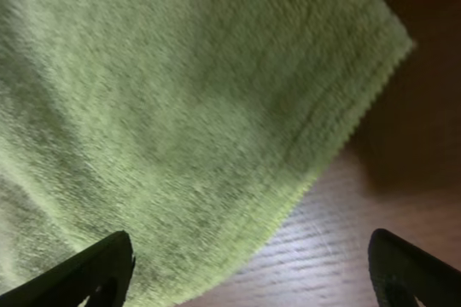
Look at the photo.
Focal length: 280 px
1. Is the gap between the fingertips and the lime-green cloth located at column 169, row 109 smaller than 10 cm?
Yep.
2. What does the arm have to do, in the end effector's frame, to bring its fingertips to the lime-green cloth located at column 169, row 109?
Left by 3.2 cm, up by 3.9 cm and forward by 4.1 cm.
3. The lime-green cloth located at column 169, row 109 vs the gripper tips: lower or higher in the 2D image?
Higher.
